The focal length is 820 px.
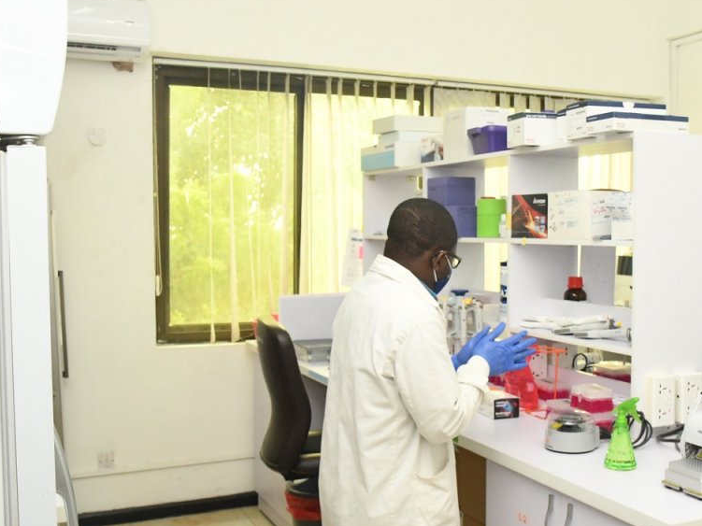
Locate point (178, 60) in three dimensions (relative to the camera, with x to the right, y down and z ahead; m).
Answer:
(-0.85, -1.00, 4.12)

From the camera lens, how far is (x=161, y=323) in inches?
165

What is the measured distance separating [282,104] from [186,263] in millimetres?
960

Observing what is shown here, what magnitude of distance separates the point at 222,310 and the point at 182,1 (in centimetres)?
153

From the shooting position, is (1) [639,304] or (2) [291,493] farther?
(2) [291,493]

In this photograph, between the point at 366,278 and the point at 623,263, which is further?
the point at 623,263

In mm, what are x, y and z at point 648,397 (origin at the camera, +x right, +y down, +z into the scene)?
(882, 400, 2404)

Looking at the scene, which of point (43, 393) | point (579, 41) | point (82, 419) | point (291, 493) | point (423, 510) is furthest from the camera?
point (579, 41)

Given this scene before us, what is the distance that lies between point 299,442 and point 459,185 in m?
1.22

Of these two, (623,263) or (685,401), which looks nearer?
(685,401)

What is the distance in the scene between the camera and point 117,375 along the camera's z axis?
158 inches

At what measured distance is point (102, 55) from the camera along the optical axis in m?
3.82

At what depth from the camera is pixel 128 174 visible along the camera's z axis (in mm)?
3996

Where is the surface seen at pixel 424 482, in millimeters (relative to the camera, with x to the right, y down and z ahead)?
(190, 563, 2105)

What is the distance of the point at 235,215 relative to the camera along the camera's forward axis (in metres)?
4.20

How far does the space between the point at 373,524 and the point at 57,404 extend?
2.26 meters

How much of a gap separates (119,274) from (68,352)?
428 millimetres

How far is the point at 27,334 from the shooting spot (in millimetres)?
973

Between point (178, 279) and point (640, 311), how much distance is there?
2489 mm

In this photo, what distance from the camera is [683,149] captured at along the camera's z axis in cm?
245

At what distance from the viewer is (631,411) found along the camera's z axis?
2264mm

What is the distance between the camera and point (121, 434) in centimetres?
402

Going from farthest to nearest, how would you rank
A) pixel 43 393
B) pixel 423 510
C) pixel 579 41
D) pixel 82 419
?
pixel 579 41 → pixel 82 419 → pixel 423 510 → pixel 43 393
